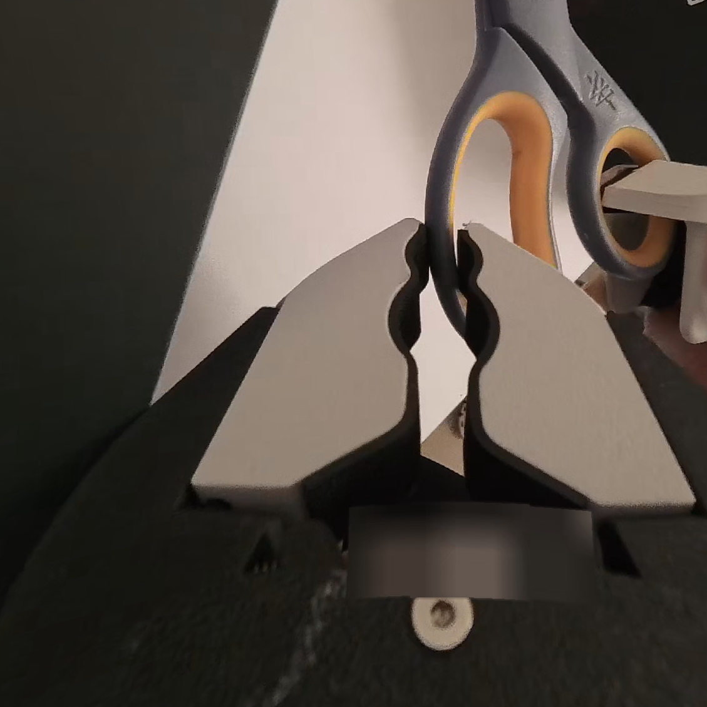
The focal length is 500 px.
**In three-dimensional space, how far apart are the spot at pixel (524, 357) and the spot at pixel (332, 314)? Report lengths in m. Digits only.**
0.04

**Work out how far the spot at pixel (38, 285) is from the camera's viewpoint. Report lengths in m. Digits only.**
0.07

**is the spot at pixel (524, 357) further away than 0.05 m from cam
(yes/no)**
yes

